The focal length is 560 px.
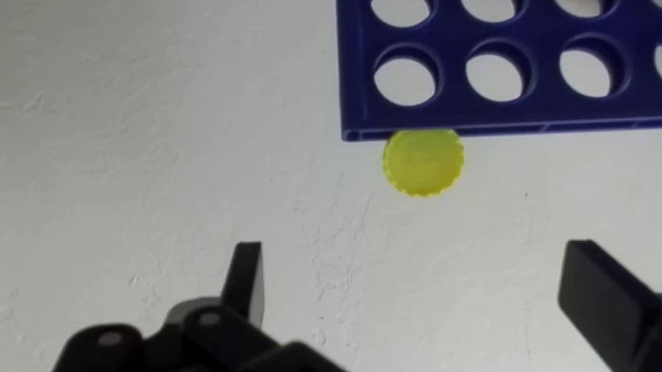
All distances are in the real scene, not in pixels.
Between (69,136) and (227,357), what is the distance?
23.0 cm

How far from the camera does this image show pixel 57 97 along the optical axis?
0.288 m

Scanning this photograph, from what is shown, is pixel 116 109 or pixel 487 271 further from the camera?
pixel 487 271

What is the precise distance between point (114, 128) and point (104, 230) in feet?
0.186

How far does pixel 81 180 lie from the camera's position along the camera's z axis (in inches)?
11.33

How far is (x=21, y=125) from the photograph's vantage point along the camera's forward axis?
0.906 ft

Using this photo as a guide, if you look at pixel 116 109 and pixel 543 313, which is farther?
pixel 543 313

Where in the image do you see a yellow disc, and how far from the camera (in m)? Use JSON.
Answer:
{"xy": [423, 163], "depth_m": 0.217}

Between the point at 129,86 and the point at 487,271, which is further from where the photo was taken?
the point at 487,271

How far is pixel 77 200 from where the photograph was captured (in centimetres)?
28.6

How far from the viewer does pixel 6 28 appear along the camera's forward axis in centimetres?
28.0

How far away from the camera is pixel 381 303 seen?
39.3 cm

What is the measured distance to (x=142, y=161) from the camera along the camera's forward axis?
1.015 feet

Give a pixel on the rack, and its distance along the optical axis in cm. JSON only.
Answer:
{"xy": [535, 116], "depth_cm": 20.7}

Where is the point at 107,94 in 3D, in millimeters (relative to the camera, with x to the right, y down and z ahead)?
(-124, -51, 304)

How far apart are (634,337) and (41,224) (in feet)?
0.846

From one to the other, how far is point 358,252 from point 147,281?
149 mm

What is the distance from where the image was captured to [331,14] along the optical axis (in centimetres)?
41.2

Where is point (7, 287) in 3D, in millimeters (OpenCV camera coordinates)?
(-154, 49, 260)
